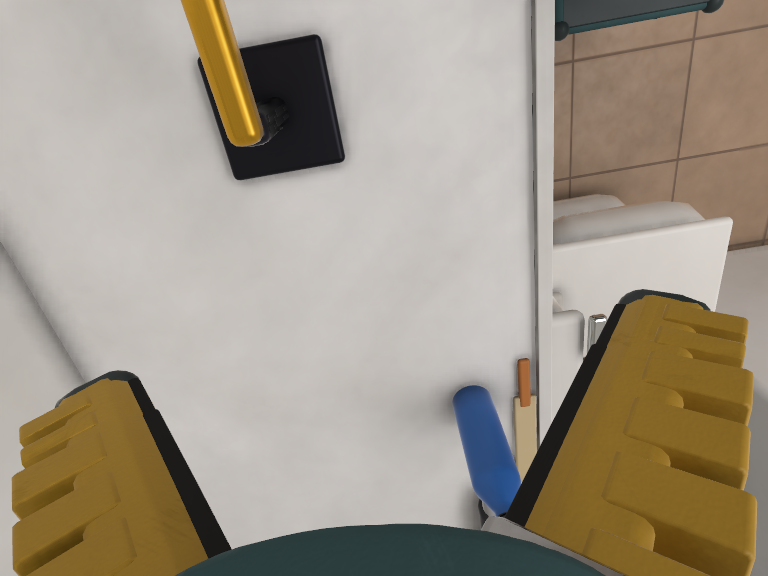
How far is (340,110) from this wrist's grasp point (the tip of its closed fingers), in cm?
44.5

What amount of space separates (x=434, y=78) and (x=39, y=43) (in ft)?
1.325

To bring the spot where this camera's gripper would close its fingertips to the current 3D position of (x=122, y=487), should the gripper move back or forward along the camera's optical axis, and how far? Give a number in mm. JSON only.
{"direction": "back", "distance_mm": 40}

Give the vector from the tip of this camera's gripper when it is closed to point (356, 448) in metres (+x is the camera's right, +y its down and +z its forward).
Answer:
(-0.043, 0.236, 0.622)

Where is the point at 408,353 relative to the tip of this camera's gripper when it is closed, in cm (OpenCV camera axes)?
(3.6, 7.0, 53.9)

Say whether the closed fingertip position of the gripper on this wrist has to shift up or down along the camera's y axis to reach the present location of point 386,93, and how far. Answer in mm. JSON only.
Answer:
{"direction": "up", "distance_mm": 234}

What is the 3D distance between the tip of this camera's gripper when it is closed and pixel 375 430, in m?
0.638

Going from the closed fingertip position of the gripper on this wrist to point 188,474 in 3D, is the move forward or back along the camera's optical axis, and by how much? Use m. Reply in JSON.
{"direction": "back", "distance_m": 0.037}

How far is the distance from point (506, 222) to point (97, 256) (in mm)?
511

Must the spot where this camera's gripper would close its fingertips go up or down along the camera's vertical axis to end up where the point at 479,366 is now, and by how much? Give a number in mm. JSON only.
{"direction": "down", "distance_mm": 92}

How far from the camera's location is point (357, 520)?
2.691ft

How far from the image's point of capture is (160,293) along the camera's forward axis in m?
0.596

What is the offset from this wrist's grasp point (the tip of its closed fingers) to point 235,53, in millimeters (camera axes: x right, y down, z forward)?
(-109, -197, 222)

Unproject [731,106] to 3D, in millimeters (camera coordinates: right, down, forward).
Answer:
(1019, -532, 1338)

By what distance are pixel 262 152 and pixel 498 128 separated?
0.266 meters

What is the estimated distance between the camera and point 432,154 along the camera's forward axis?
1.726 ft

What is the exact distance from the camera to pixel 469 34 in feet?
1.546

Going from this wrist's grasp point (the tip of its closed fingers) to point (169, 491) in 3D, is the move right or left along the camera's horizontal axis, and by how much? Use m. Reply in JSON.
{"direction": "left", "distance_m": 0.034}

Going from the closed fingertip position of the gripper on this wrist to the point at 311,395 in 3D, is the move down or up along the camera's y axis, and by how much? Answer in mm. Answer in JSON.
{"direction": "down", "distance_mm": 137}

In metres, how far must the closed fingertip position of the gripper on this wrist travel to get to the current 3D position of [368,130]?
0.443
